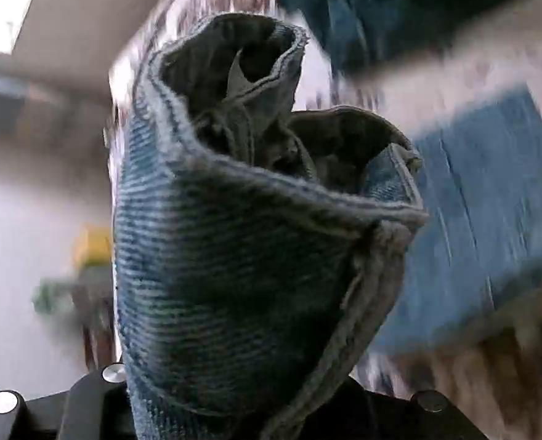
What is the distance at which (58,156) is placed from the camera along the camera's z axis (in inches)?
77.29

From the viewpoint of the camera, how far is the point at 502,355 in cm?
32.7

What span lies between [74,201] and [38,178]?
0.254 meters

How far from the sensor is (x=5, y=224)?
64.86 inches

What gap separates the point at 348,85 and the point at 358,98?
0.029 metres

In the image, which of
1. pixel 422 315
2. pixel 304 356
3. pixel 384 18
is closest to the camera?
pixel 304 356

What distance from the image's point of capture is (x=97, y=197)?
2.062 meters

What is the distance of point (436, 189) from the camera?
0.312 meters

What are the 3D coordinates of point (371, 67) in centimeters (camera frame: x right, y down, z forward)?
(14.9, -21.4, 50.1)

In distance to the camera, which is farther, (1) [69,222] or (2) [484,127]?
(1) [69,222]

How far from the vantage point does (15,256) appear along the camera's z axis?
1.635 metres

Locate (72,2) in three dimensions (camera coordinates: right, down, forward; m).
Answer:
(-0.784, -0.899, 1.221)

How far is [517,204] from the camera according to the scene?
0.251 m

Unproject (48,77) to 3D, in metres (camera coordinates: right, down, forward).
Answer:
(-1.102, -0.720, 1.582)

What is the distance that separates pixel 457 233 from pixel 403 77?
10.52 inches

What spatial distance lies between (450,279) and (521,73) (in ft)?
0.874

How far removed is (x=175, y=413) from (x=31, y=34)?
1.836 metres

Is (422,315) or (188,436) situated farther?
(422,315)

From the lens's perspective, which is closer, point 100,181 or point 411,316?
point 411,316

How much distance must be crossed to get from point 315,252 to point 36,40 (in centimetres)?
185.7

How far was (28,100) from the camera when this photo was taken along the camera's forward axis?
152.7cm

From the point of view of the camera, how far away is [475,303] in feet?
0.841

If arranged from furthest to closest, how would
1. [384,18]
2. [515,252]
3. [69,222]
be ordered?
[69,222]
[384,18]
[515,252]
